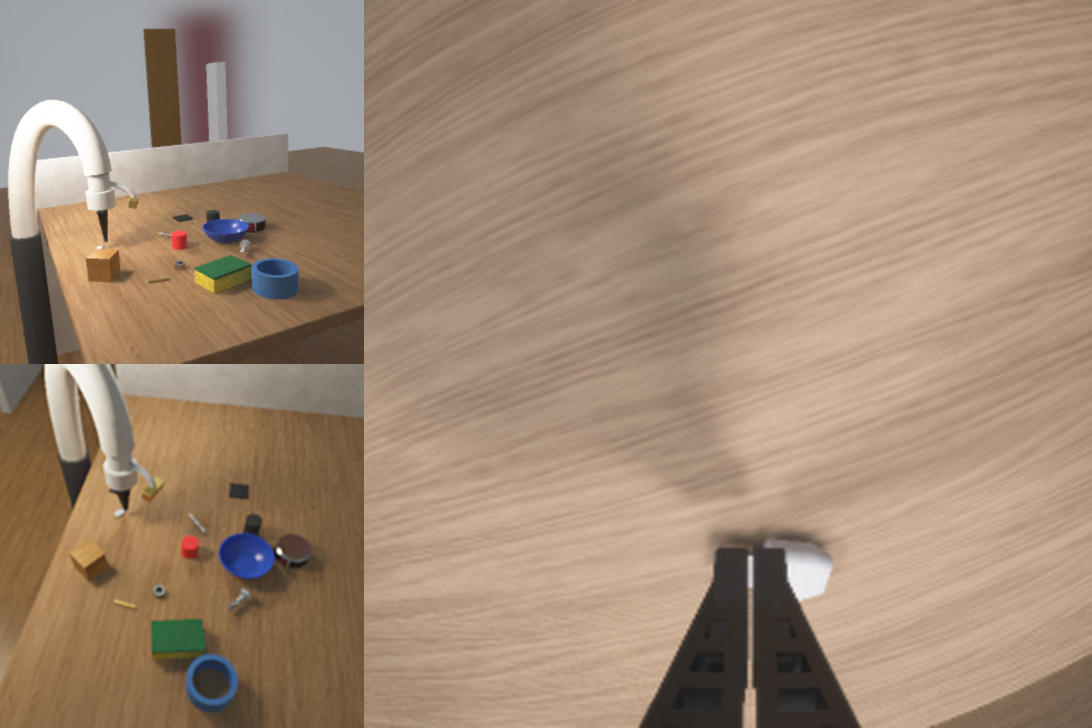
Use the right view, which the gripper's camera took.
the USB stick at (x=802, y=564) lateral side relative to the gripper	right
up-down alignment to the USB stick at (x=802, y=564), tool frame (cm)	1.2 down
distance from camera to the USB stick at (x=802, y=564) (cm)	12.5
